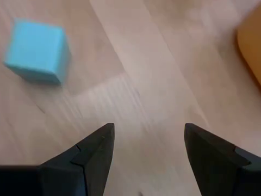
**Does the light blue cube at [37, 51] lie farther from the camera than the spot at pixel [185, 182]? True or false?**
False.

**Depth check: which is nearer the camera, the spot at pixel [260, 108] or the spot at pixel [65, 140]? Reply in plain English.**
The spot at pixel [65, 140] is closer.

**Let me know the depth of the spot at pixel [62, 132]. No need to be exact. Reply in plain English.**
It's 13 cm away.

